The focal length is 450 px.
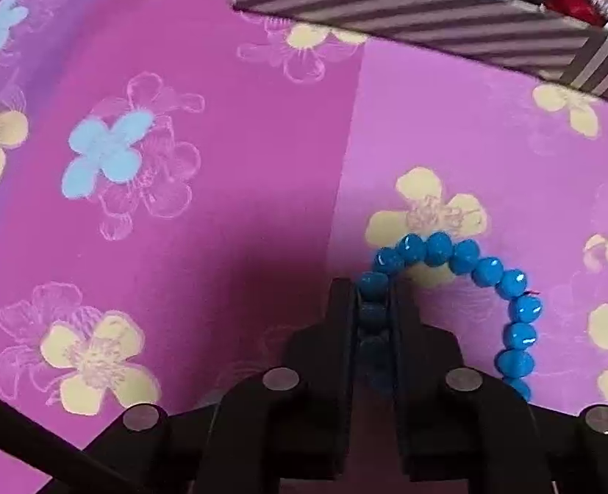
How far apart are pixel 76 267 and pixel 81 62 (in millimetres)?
92

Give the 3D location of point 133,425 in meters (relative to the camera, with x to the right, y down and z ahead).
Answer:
(-0.033, 0.034, 0.077)

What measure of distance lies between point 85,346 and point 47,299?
23 millimetres

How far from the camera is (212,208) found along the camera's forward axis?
151mm

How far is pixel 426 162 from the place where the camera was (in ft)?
0.504

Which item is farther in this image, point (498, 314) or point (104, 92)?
point (104, 92)

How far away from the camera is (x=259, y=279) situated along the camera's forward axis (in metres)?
0.144

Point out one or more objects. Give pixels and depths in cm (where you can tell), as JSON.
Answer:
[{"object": "blue bead bracelet", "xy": [465, 304]}, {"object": "pink flowery bed cover", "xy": [80, 95], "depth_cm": 16.7}]

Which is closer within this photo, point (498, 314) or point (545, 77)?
point (498, 314)

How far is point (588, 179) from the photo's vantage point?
0.489 feet

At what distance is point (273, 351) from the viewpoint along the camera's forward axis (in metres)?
0.137

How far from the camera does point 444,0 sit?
138mm

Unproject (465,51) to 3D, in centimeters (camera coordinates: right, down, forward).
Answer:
(6.4, -7.8, 16.1)

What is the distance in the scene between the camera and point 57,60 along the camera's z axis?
172 mm

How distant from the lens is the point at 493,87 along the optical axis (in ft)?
0.533

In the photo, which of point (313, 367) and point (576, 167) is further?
point (576, 167)

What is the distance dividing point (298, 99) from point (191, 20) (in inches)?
2.61

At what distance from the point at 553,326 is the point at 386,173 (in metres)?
0.079
